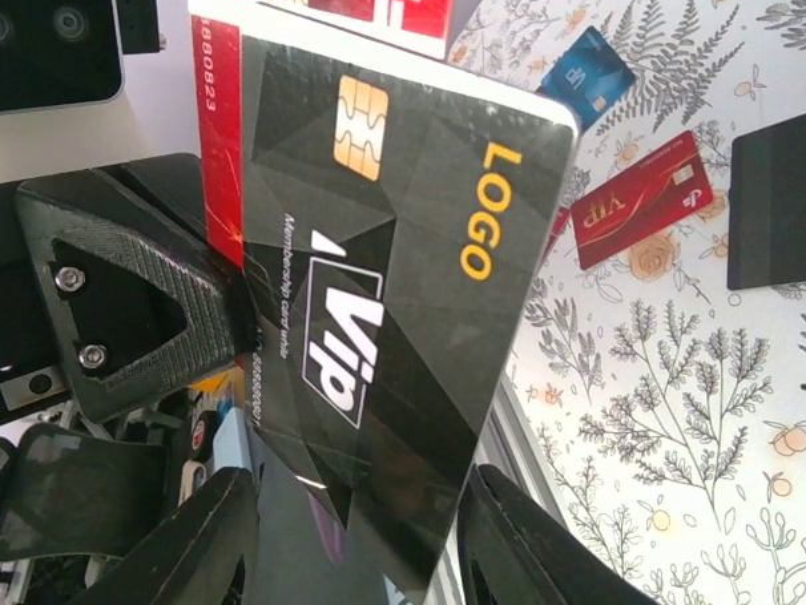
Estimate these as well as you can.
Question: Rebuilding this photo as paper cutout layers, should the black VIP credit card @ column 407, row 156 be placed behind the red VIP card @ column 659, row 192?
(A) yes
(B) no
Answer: (B)

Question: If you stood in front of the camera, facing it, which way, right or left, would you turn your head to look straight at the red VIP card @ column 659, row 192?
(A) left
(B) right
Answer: (A)

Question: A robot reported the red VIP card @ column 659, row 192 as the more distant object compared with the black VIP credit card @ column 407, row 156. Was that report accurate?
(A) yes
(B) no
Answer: (A)

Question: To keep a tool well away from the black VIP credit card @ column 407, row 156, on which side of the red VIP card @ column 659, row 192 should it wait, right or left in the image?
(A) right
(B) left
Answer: (A)

